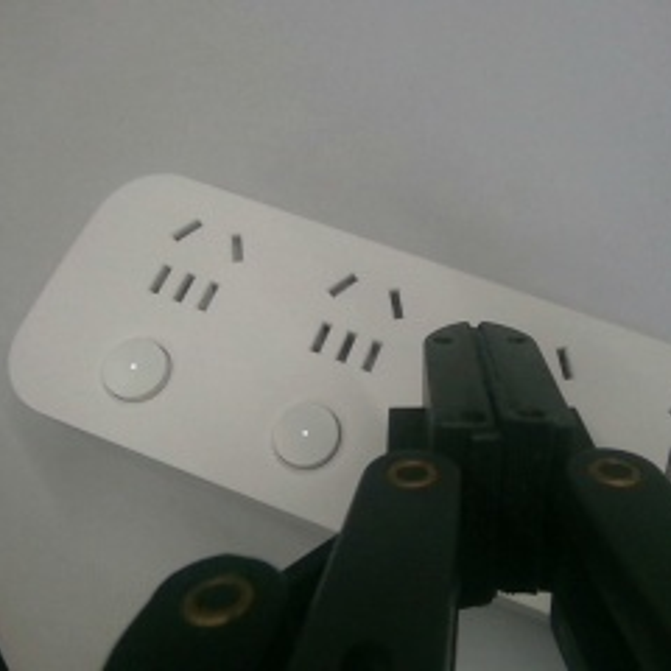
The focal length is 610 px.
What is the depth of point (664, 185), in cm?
19.9
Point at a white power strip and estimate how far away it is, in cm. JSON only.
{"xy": [227, 325], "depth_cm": 14.3}
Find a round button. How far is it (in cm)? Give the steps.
Pixel: (135, 364)
Endpoints: (114, 392), (159, 347)
Apparent size = √((159 - 114)² + (392 - 347)²) = 64 px
Physical size ≈ 1.4 cm
Depth = focal length · physical size / apparent size = 610 · 1.4 / 64 = 13.3 cm
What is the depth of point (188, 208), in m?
0.154
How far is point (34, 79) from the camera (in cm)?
20.6
